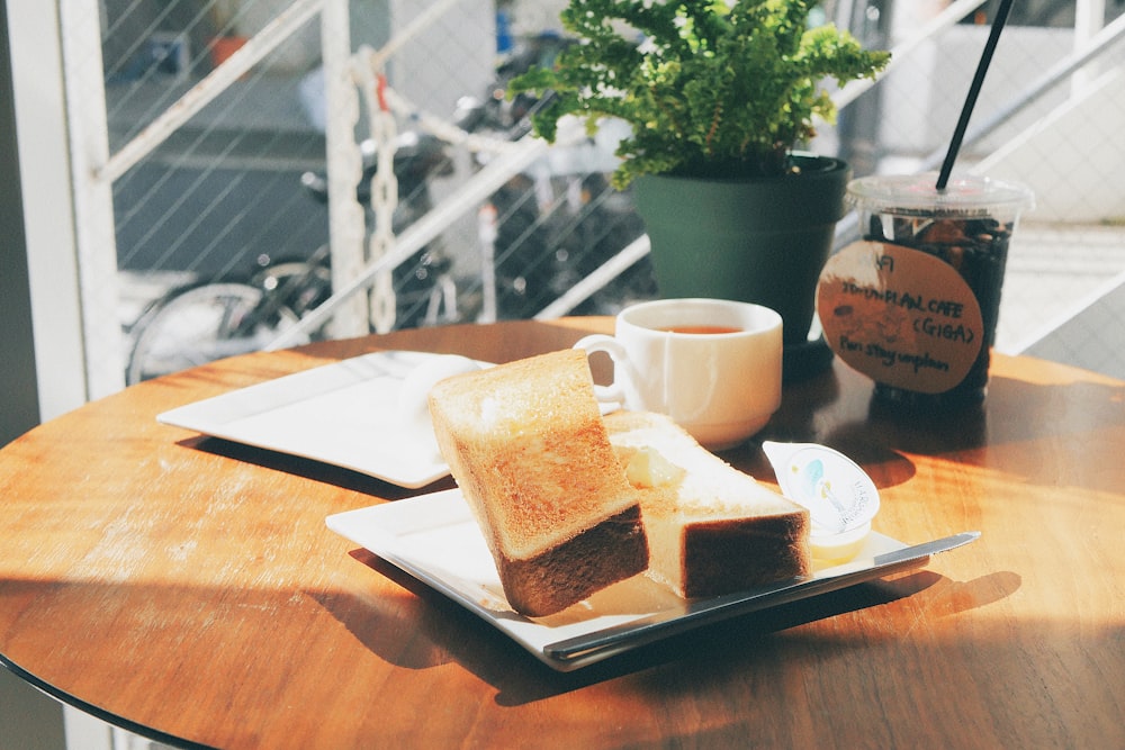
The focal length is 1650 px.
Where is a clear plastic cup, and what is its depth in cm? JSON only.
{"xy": [954, 243], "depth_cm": 83.0}
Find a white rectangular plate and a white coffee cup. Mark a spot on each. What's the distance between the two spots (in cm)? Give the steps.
White rectangular plate: pixel (596, 620), depth ≈ 60.4 cm
White coffee cup: pixel (696, 364), depth ≈ 76.5 cm
Gap across the image ≈ 10.7 cm
Depth gap = 76.5 - 60.4 = 16.1 cm
Total distance = √(gap across the image² + depth gap²) = √(10.7² + 16.1²) = 19.3 cm
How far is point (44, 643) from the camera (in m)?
0.605
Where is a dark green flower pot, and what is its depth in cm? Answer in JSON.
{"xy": [748, 241], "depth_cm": 87.6}
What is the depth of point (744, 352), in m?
0.766
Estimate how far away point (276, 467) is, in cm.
77.0
